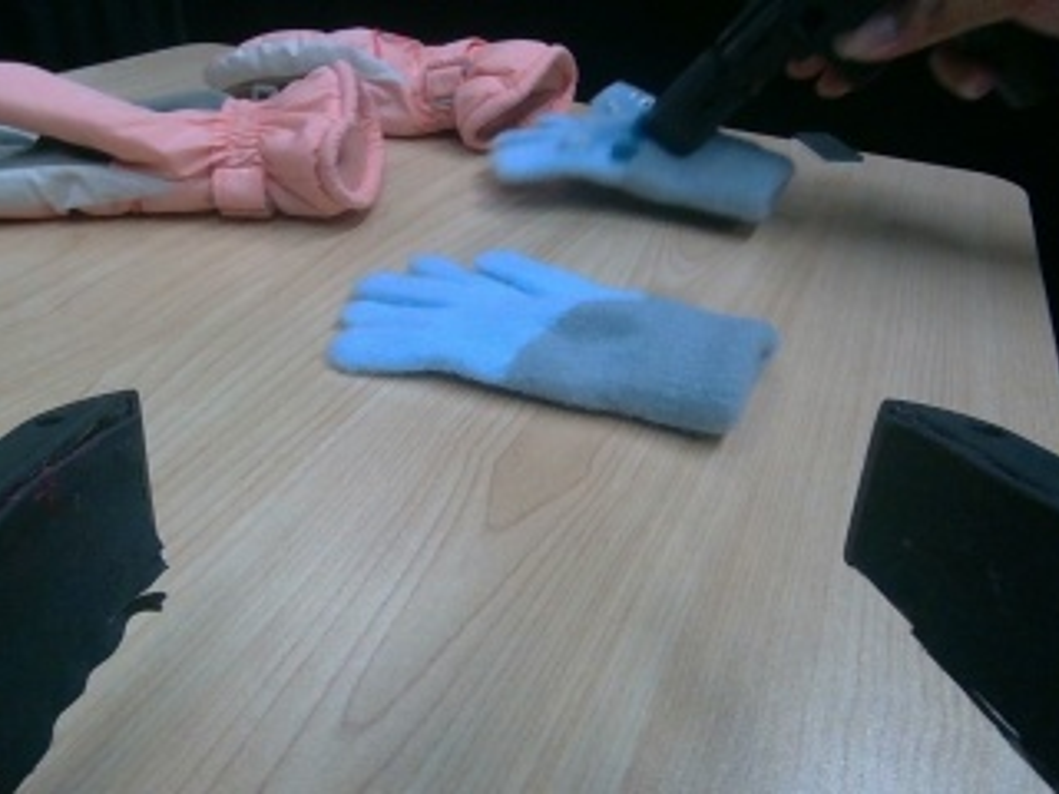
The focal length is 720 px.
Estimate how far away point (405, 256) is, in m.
0.293
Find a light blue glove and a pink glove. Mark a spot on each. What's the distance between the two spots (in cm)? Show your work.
Light blue glove: at (729, 180), depth ≈ 31.3 cm
Pink glove: at (286, 153), depth ≈ 28.5 cm
Offset in the image plane ≈ 18.8 cm
Depth offset = 31.3 - 28.5 = 2.8 cm
Straight-line distance = √(offset in the image plane² + depth offset²) = √(18.8² + 2.8²) = 19.0 cm
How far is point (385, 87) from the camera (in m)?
0.392
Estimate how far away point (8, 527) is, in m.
0.065
